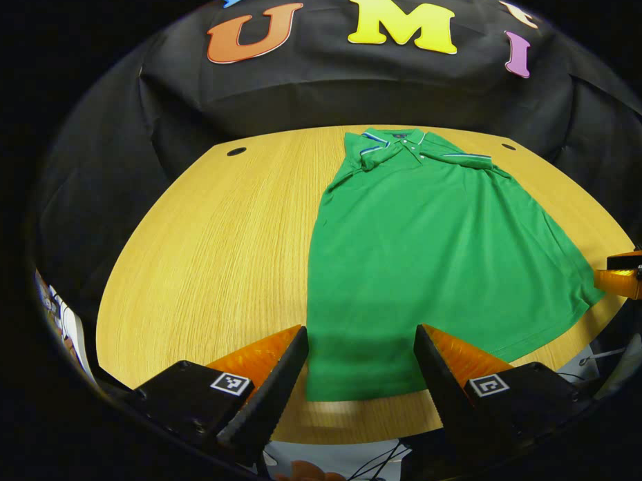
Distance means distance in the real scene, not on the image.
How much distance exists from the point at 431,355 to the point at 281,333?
0.095 metres

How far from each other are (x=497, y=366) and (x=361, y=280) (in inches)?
5.16

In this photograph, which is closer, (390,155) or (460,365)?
(460,365)

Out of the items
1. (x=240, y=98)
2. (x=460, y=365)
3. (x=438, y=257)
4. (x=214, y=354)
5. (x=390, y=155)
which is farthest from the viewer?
(x=240, y=98)

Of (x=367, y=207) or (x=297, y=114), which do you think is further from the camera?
(x=297, y=114)

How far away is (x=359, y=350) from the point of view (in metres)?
0.140

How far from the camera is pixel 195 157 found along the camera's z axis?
0.569 m

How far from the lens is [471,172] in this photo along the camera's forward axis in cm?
28.3

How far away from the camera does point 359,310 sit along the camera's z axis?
0.535 ft

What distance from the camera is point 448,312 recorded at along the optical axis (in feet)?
0.478

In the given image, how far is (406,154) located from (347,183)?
0.141 meters

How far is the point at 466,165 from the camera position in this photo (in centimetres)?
29.4

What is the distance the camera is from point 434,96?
406 mm

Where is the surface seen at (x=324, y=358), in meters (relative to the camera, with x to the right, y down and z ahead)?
(-0.002, 0.097, 0.141)

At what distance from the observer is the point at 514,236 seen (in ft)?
0.586

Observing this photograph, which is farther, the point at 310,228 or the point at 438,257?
the point at 310,228

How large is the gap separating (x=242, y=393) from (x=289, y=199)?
248 mm

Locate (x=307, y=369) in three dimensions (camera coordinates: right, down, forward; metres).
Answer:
(-0.015, 0.106, 0.136)

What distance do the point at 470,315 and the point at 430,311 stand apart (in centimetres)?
3.7

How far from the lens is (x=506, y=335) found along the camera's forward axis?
117mm

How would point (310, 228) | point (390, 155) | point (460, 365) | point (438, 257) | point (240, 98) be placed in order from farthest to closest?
1. point (240, 98)
2. point (390, 155)
3. point (310, 228)
4. point (438, 257)
5. point (460, 365)

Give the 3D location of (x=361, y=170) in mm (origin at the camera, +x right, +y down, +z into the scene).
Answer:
(55, -117, 304)

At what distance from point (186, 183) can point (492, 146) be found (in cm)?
71.3
